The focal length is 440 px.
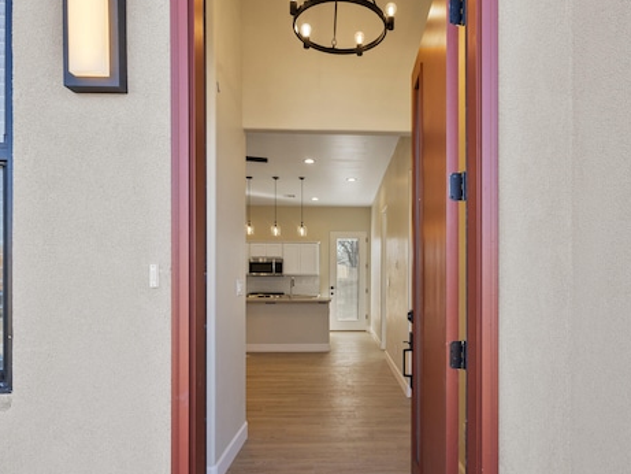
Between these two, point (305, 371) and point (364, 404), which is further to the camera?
point (305, 371)

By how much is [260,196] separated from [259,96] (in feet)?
18.8

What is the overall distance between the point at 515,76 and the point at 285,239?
9847 mm

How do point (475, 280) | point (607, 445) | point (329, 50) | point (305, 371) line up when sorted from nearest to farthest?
point (607, 445)
point (475, 280)
point (329, 50)
point (305, 371)

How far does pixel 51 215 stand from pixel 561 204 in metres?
1.56

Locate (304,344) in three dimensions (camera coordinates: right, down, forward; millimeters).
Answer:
(-177, 1934, 7827)

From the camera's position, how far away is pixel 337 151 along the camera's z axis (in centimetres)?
585

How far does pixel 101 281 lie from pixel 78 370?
29cm

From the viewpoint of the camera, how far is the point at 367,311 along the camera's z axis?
10.9m

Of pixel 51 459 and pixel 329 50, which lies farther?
pixel 329 50

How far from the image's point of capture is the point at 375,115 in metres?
4.05

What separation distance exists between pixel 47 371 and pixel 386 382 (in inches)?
185

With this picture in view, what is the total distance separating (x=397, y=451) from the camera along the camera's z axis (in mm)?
3366

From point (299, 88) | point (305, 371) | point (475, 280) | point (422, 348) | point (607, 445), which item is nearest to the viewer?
point (607, 445)

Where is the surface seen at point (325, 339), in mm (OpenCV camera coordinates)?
(192, 1855, 7883)

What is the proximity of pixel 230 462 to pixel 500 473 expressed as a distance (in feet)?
8.05

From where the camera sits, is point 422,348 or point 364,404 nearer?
point 422,348

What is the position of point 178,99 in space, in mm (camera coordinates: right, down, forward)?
(-427, -433, 1440)

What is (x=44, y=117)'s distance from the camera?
1482mm

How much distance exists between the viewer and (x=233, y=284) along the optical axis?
3.51 meters

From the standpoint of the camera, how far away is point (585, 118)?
1120mm

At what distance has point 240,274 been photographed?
372cm

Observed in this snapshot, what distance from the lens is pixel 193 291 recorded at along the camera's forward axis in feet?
4.69
